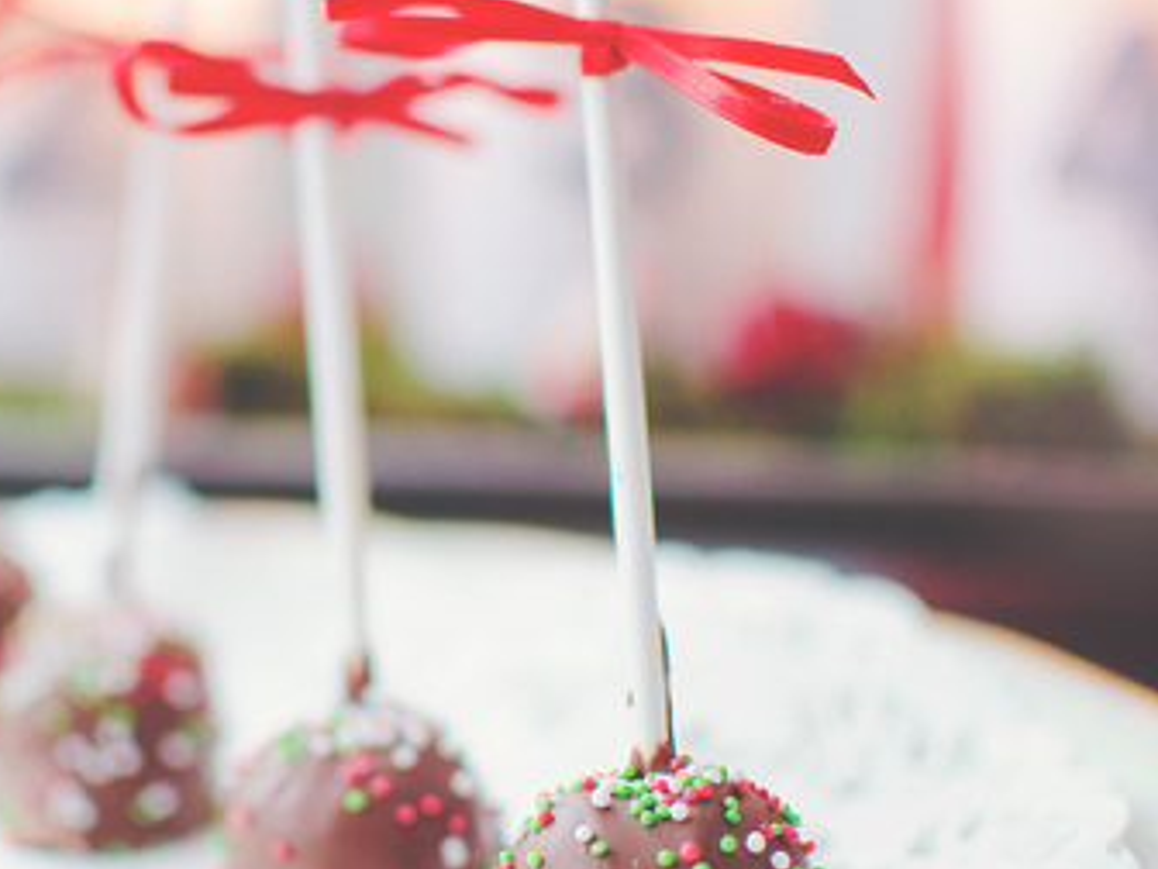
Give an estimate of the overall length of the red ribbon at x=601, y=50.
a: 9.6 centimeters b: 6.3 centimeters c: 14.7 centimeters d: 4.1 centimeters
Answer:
b
